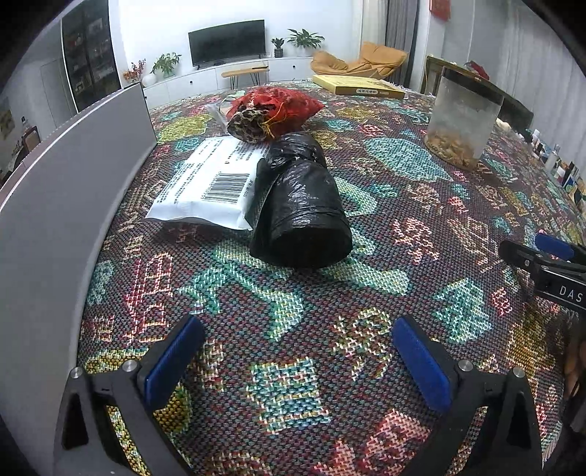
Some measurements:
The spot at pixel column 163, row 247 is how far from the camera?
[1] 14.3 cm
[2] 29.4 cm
1
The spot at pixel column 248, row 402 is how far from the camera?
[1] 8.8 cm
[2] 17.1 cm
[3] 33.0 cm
1
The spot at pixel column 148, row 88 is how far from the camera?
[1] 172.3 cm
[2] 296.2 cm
1
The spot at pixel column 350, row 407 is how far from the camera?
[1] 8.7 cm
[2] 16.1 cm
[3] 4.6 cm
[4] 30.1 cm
1
